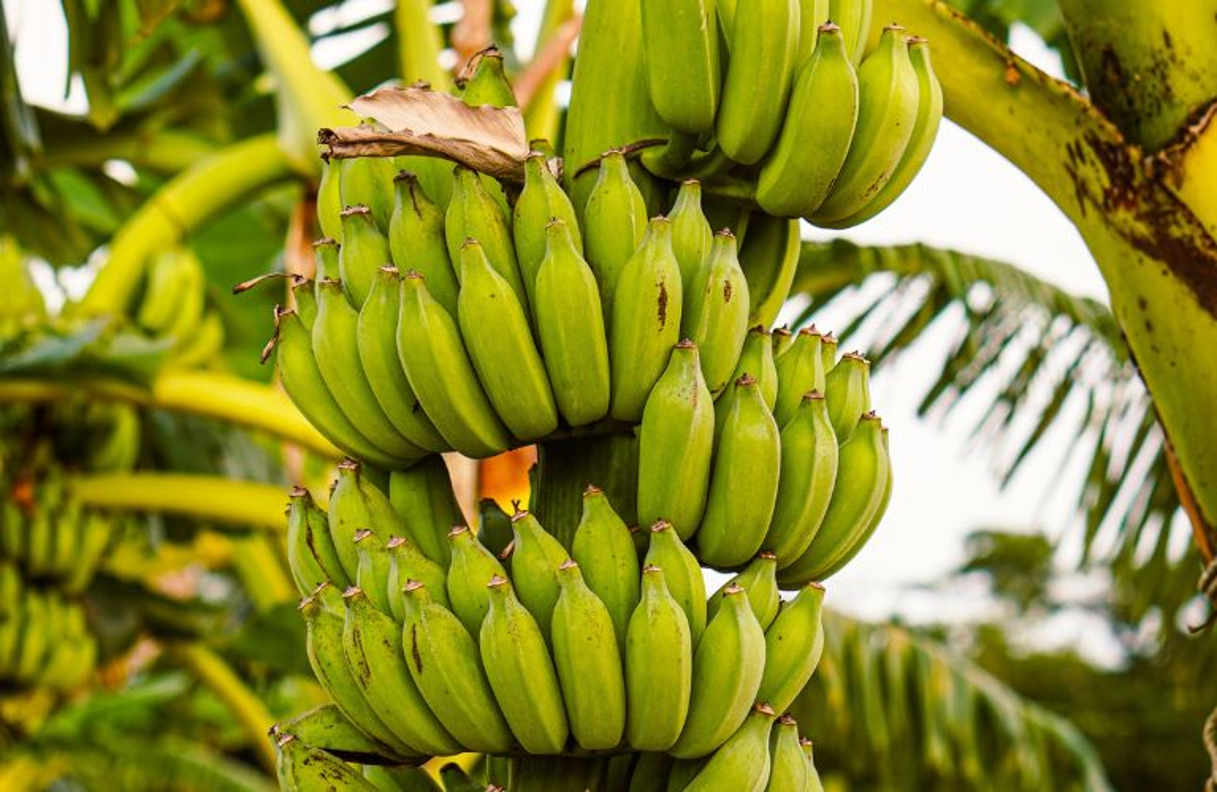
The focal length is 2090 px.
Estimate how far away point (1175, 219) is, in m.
1.507
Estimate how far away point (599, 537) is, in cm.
127.6
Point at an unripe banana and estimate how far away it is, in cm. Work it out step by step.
Pixel: (644, 320)
Opposite edges: (626, 420), (663, 217)
Size in the image = √((663 - 626)² + (420 - 217)²) = 206 px
True size ≈ 12.8 cm
Depth = focal length · true size / size in the image = 2090 · 12.8 / 206 = 129.9 cm
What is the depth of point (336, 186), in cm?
141.5
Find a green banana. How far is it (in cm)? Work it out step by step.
Pixel: (571, 328)
Opposite edges: (555, 219), (585, 423)
Size in the image = √((585 - 555)² + (423 - 219)²) = 206 px
True size ≈ 12.8 cm
Depth = focal length · true size / size in the image = 2090 · 12.8 / 206 = 129.9 cm
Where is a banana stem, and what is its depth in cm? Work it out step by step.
Pixel: (186, 498)
Opposite edges: (68, 485), (282, 507)
Size in the image = √((282 - 68)² + (507 - 485)²) = 215 px
True size ≈ 27.3 cm
Depth = focal length · true size / size in the image = 2090 · 27.3 / 215 = 265.4 cm
